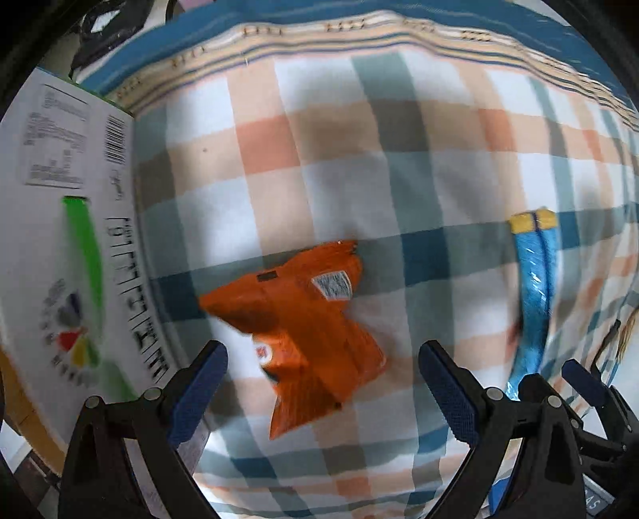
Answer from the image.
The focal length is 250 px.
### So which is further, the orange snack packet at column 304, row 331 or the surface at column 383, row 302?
The surface at column 383, row 302

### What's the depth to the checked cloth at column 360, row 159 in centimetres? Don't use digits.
Eleven centimetres

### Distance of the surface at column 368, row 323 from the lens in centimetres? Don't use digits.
Thirteen centimetres

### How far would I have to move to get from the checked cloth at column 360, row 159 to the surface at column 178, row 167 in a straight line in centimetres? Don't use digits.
Ten centimetres

